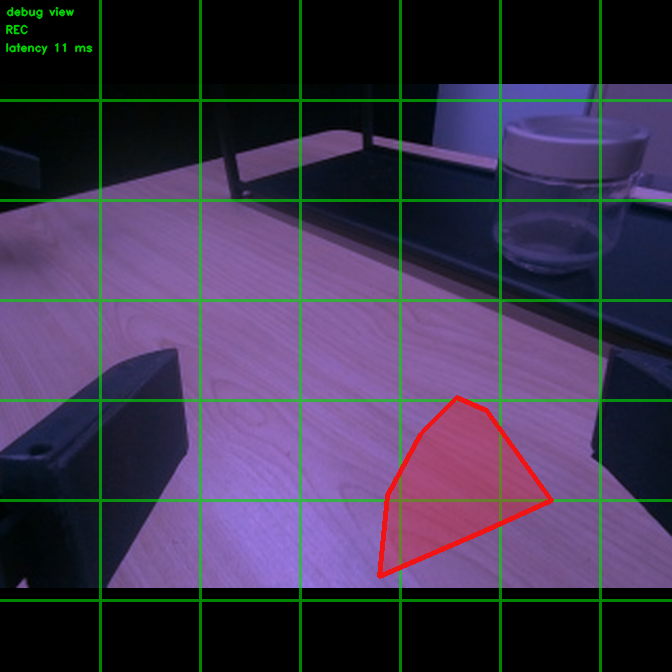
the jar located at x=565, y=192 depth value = 24.9 cm
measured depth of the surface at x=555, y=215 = 25.8 cm
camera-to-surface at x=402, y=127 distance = 144.4 cm
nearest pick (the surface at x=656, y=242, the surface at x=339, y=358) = the surface at x=339, y=358
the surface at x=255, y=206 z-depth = 46.6 cm
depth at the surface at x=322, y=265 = 35.2 cm
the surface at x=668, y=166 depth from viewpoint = 126.9 cm
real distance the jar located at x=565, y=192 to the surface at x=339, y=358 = 15.7 cm
